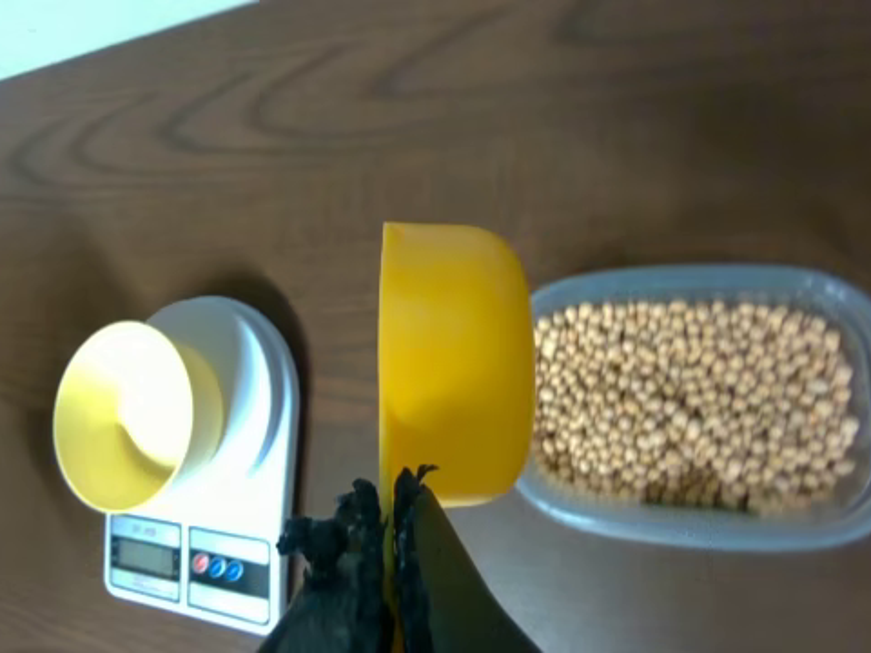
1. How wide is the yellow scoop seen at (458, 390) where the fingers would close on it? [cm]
Around 3 cm
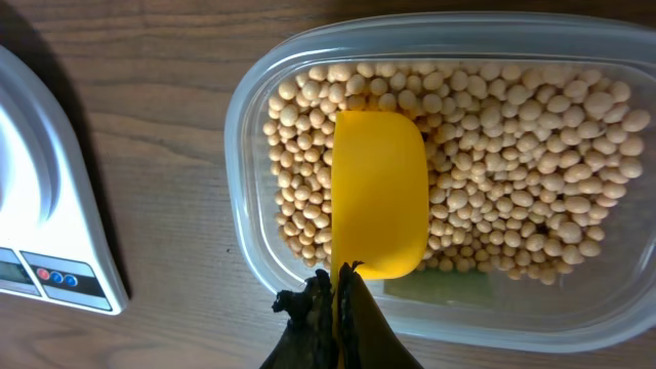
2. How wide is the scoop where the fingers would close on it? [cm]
Around 3 cm
